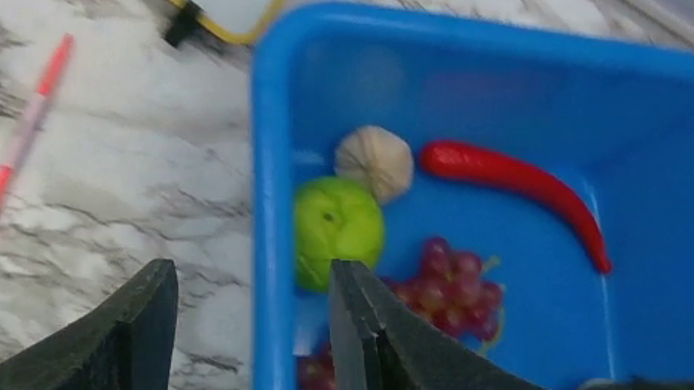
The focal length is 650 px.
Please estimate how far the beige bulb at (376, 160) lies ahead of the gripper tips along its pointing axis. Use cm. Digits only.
17.8
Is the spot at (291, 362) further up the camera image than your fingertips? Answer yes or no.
no
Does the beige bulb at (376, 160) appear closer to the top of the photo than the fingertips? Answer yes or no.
yes
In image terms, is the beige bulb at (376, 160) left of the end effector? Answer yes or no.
no
